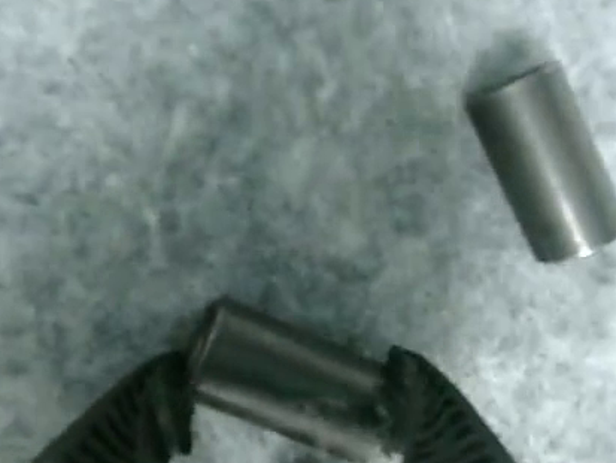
From where the picture was taken, the spot at pixel 577,450 is about 0.127 meters away.
From where the picture was taken, the sleeve at 284,383 is about 0.114 meters away.
The distance separating the spot at pixel 579,202 and the sleeve at 284,383 is roughly 0.057 meters.
From the look of it, the spot at pixel 100,91 is 0.106 meters from the camera.
The spot at pixel 533,380 has a depth from the camera of 0.125 meters.
From the viewpoint of this photo, the spot at pixel 579,202 is 0.111 meters away.
